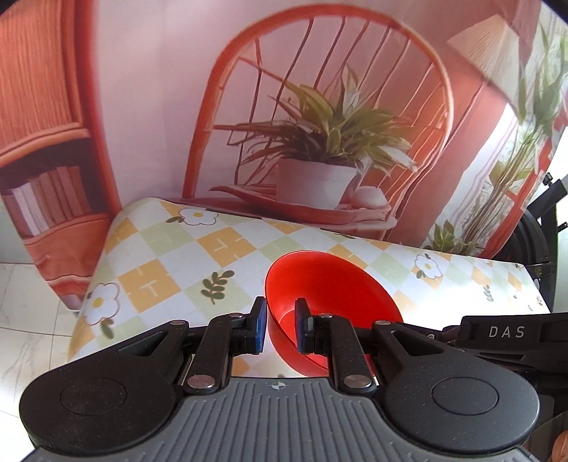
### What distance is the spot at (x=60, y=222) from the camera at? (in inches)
About 13.3 in

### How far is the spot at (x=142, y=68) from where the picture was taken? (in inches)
About 8.8 in

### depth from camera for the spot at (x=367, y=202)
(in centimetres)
About 48.4 cm

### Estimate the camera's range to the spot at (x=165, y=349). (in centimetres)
About 7.2 cm

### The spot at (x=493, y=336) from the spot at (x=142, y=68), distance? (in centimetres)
About 37.4 cm

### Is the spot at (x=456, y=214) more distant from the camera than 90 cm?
Nope

